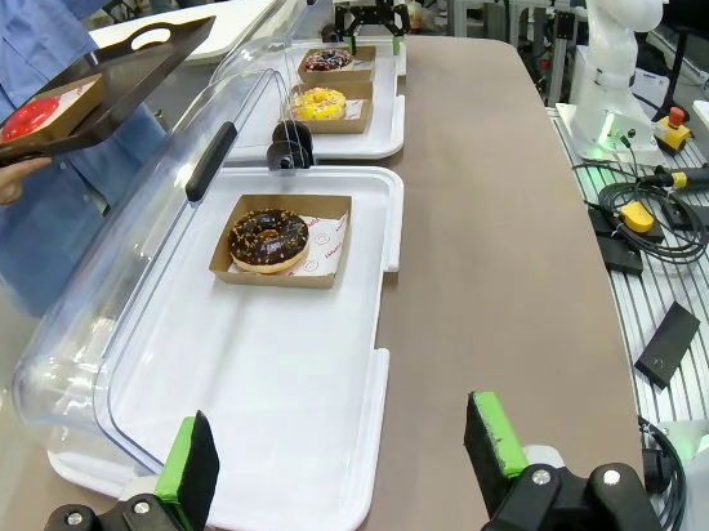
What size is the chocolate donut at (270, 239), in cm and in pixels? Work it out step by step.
Physical span ~ 9.0 cm
Opposite edges: (228, 241), (307, 241)
Span in pixels = 307 - 228 = 79 px
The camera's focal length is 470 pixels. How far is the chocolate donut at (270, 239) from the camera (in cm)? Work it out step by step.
Depth = focal length * physical span / span in pixels = 470 * 9.0 / 79 = 53.5 cm
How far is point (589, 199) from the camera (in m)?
0.75
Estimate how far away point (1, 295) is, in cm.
190.0
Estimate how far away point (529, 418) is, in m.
0.37
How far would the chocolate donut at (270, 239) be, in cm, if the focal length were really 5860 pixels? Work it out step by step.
Depth = focal length * physical span / span in pixels = 5860 * 9.0 / 79 = 667.6 cm
